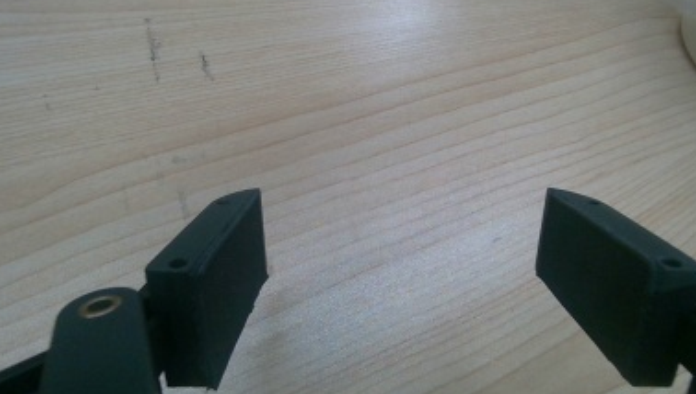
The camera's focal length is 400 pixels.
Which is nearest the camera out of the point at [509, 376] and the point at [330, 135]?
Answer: The point at [509, 376]
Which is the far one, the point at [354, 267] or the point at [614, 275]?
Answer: The point at [354, 267]
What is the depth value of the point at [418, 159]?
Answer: 16.8 cm
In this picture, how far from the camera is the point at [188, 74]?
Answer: 17.7 cm
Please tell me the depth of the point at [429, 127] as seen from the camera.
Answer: 17.7 cm
